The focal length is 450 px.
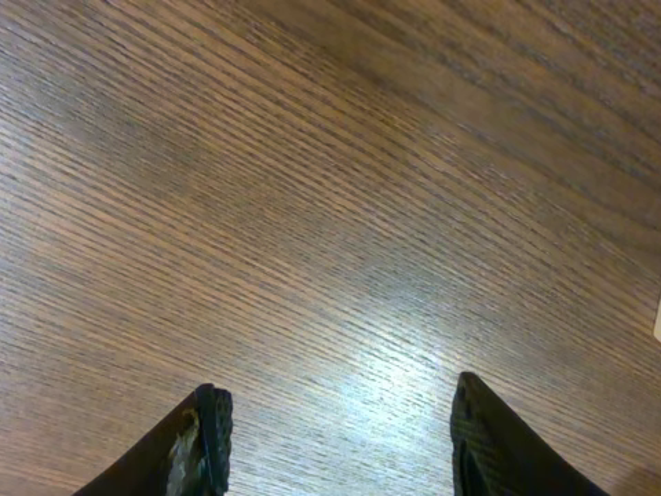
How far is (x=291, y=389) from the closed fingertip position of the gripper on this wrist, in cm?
5.2

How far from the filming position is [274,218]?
0.12 meters

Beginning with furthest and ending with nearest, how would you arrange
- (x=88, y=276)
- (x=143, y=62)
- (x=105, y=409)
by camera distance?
(x=105, y=409)
(x=88, y=276)
(x=143, y=62)

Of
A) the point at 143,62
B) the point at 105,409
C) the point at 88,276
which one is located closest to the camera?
the point at 143,62

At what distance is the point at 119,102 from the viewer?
105 millimetres

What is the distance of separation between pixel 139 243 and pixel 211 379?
1.97 inches

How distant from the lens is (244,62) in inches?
4.06

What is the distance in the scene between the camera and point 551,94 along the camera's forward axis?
11.0 cm

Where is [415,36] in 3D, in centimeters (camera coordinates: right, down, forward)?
(1.9, -4.9, 10.3)

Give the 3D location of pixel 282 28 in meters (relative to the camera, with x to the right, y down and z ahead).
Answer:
(-0.011, -0.050, 0.101)

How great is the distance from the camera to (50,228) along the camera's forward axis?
0.12 meters

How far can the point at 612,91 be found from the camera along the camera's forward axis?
0.363 ft

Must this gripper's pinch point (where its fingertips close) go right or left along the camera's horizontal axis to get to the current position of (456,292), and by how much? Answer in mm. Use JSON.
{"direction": "right", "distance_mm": 39}

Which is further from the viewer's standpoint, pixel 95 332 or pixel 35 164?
pixel 95 332

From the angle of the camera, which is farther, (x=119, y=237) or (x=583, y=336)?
(x=583, y=336)

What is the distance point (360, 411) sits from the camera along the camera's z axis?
0.15 meters

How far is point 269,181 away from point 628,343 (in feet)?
0.41

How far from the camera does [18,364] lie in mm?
135

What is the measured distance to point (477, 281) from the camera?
13.2cm

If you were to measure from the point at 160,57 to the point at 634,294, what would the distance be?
14.8 cm

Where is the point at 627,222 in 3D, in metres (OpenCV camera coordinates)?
(0.084, -0.007, 0.126)

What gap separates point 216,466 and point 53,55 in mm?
98

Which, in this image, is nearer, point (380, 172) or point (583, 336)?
point (380, 172)

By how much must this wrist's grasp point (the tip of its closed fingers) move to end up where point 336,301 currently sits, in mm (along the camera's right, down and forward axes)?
(4, -18, 37)

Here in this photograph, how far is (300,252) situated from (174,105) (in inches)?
1.94

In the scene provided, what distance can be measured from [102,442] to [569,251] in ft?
0.53

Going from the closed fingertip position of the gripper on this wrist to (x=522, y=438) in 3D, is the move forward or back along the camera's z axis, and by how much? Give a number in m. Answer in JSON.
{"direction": "back", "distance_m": 0.024}
